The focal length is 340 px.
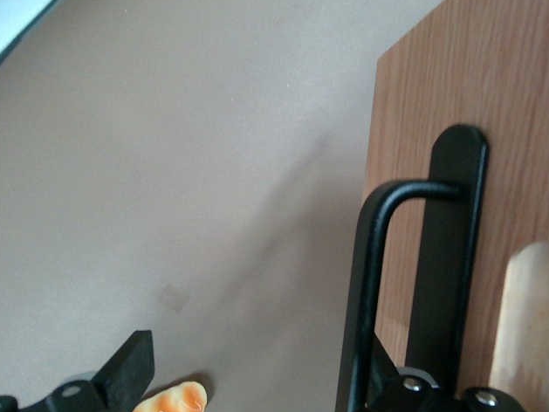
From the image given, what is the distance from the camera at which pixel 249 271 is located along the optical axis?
1.220 feet

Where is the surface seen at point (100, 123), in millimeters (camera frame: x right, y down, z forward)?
(-176, -84, 343)

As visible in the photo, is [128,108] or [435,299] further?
[128,108]

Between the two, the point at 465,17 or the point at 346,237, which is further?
the point at 346,237

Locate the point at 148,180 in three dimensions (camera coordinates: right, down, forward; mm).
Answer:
(-131, -27, 353)

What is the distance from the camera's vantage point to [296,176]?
369 millimetres

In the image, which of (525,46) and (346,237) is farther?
(346,237)

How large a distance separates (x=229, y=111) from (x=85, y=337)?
11.27 inches

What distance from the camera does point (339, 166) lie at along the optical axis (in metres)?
0.373

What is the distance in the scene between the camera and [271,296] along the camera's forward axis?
0.377 m

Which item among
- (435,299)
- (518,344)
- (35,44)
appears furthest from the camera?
(35,44)

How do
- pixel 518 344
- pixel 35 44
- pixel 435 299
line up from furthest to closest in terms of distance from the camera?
pixel 35 44 > pixel 435 299 > pixel 518 344

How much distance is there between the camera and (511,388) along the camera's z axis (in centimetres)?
10.2

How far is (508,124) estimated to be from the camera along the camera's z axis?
112mm

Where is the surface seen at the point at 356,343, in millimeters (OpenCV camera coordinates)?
(27, 46, 112)

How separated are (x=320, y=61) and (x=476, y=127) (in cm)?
26.8

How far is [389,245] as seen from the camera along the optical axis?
0.171 meters

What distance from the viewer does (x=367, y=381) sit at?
0.114m

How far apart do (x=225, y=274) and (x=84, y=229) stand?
0.154m

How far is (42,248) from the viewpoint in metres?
0.347

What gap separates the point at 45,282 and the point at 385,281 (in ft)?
1.138

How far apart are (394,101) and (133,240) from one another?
0.955 ft

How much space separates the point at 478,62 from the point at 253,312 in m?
0.319
